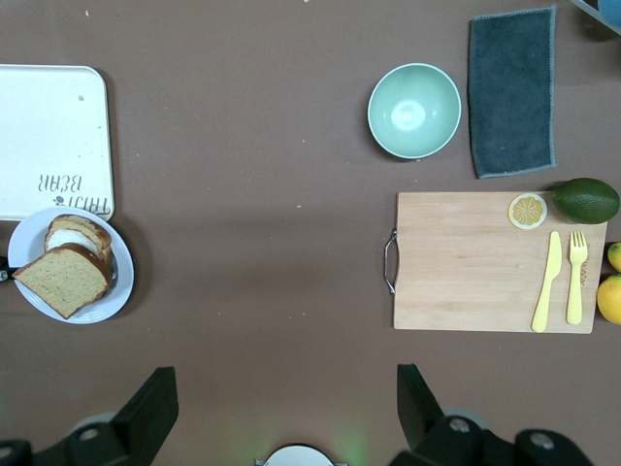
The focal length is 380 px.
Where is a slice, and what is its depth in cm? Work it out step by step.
Position in the image: (68, 277)
Edges: (42, 256), (96, 300)
Size in the image = √((96 − 42)² + (300 − 256)²) = 70 px
Real size ≈ 11.2 cm
Distance = focal length × real size / size in the image = 380 × 11.2 / 70 = 60.8 cm
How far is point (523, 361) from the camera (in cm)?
65.4
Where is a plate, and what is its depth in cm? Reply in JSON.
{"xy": [29, 235], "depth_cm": 66.0}
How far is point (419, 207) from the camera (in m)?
0.613
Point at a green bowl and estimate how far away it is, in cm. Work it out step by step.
Position in the image: (414, 104)
Edges: (380, 144), (448, 76)
Size in the image = √((448 − 380)² + (144 − 76)²) = 96 px
Real size ≈ 13.4 cm
Distance = focal length × real size / size in the image = 380 × 13.4 / 96 = 53.0 cm
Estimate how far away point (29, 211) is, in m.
0.681
